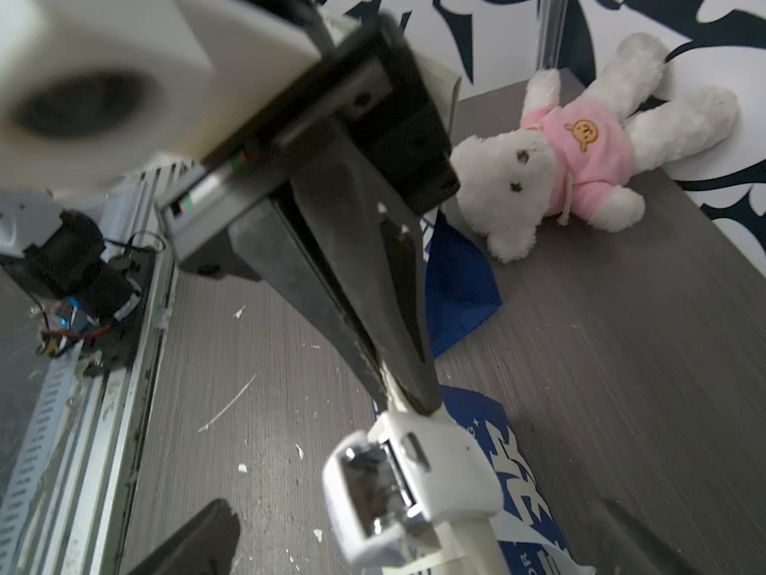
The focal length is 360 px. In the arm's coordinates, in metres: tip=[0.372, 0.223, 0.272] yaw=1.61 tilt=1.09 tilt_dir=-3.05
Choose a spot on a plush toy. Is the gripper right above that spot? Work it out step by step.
Plush toy: at (560, 165)
Going straight down, the gripper lands at: (424, 516)
Error right in the picture ≈ 0.142 m
Error up in the picture ≈ 0.359 m
Picture right, in the arm's axes = (cos(yaw), sin(yaw)) = (cos(1.61), sin(1.61)) = (-0.039, 0.999)
Picture up, in the arm's axes = (-sin(yaw), cos(yaw)) = (-0.999, -0.039)
Move = error right × picture right + error up × picture up = 0.142 × (-0.039, 0.999) + 0.359 × (-0.999, -0.039) = (-0.364, 0.128) m
New position = tip + move = (0.372, 0.223) + (-0.364, 0.128) = (0.008, 0.351) m
Distance to move = √((-0.364)² + 0.128²) = 0.386 m
Lined up (within 0.02 m)? 0.386 ≥ 0.02, so no
